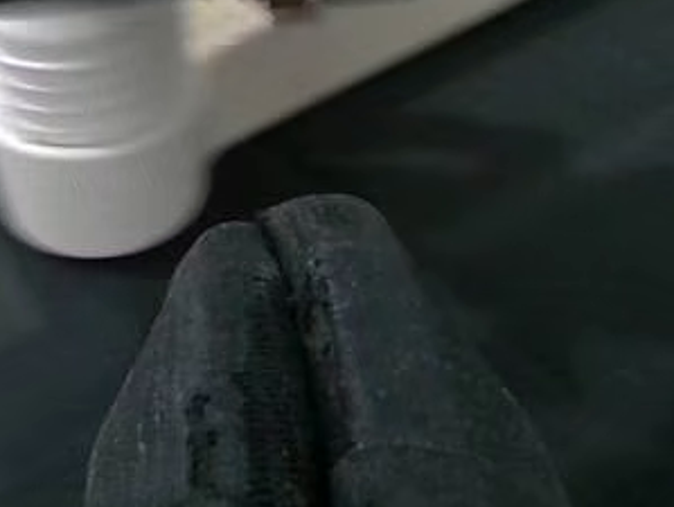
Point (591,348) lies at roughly two hundred eighteen millimetres from the camera.
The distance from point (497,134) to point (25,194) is one hundred thirty-four millimetres.
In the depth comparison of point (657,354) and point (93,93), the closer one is point (93,93).
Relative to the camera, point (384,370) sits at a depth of sixty-nine millimetres.
